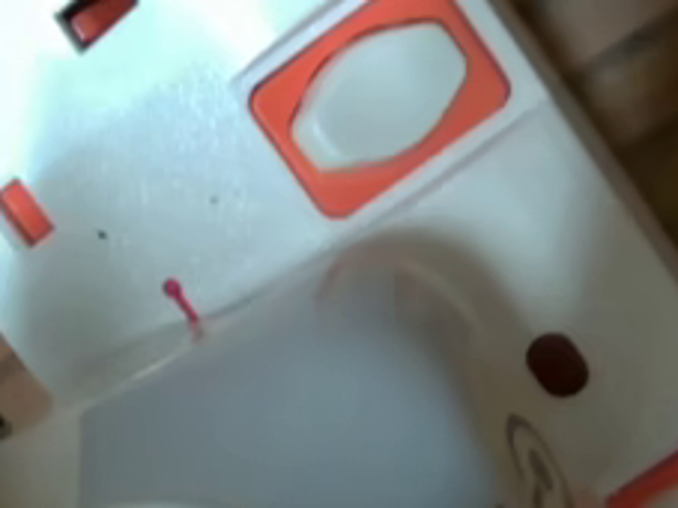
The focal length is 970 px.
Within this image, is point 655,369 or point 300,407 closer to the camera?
point 300,407

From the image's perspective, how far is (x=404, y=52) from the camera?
93 millimetres

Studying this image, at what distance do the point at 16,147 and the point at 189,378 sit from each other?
4.0cm

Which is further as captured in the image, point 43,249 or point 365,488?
point 43,249

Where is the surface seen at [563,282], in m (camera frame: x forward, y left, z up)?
(0.096, -0.021, -0.003)

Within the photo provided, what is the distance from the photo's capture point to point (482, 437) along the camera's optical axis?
0.071 metres

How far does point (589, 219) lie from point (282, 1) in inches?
1.42

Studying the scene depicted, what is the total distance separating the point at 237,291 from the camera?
99 mm

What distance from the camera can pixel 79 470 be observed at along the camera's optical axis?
0.248 feet

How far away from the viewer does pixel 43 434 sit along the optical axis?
8.2 centimetres

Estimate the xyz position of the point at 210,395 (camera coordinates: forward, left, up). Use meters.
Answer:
(0.074, 0.010, -0.011)

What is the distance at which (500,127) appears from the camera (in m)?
0.094

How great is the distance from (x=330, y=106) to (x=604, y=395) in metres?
0.039

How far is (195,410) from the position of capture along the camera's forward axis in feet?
0.242

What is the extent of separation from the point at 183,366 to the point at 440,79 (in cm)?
3.7

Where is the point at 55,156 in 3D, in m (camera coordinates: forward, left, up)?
(0.100, 0.030, 0.010)

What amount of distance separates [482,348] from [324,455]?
0.019 metres

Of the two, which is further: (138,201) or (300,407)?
(138,201)

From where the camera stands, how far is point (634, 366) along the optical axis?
0.098 m

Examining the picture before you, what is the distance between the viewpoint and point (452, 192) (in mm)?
94

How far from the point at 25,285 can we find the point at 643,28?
73 millimetres
